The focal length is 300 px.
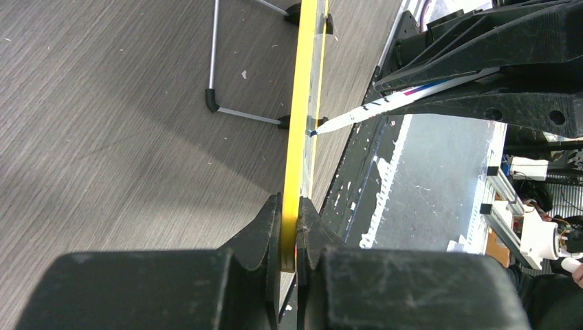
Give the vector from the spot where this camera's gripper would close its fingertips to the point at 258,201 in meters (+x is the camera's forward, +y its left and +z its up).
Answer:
(0.214, 0.037, -0.025)

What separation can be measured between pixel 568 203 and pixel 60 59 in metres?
3.576

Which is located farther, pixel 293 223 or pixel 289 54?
pixel 289 54

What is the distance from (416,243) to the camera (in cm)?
57.5

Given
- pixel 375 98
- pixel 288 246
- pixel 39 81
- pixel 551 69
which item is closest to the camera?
pixel 288 246

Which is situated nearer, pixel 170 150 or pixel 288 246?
pixel 288 246

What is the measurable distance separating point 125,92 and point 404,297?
0.310 m

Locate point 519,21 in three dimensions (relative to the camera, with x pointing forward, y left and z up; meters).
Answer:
(0.134, -0.104, 0.066)

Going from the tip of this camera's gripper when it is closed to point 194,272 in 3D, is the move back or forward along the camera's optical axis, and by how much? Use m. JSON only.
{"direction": "back", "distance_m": 0.117}

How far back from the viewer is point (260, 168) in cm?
36.6

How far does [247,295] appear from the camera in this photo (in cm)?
4.7

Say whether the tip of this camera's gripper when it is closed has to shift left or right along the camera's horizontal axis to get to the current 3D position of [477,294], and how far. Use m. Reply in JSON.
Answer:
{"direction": "right", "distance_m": 0.022}

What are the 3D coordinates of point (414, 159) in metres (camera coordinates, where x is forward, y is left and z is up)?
(0.581, -0.243, 0.015)

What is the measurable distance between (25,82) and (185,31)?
0.492ft

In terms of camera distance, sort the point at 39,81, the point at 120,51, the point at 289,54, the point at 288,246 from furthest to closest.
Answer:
the point at 289,54, the point at 120,51, the point at 39,81, the point at 288,246

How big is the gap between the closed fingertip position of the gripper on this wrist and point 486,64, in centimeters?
12.8

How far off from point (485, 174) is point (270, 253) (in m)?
0.889

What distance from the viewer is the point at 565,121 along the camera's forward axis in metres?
0.135

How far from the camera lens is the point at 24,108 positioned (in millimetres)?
234

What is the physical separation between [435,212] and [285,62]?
45.2cm

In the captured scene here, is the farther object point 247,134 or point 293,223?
point 247,134

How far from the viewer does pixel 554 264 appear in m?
0.904

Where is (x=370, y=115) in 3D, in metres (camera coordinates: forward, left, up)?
(0.203, -0.055, 0.035)

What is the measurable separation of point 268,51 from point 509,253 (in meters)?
1.012

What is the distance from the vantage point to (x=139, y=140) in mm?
285

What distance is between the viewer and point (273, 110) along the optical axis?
38.1 cm

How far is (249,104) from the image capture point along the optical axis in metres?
0.360
